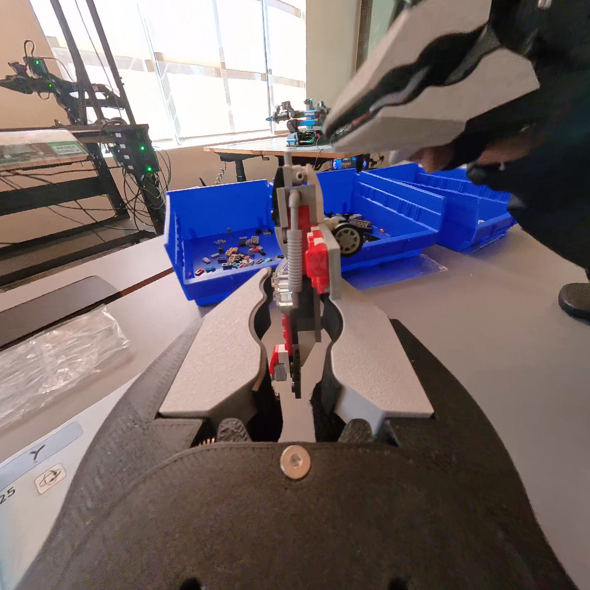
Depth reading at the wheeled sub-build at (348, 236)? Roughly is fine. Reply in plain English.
I'd estimate 11 centimetres.

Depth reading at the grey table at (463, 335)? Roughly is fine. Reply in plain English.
Around 30 centimetres.

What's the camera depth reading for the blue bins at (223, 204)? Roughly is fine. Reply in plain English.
It's about 55 centimetres away.

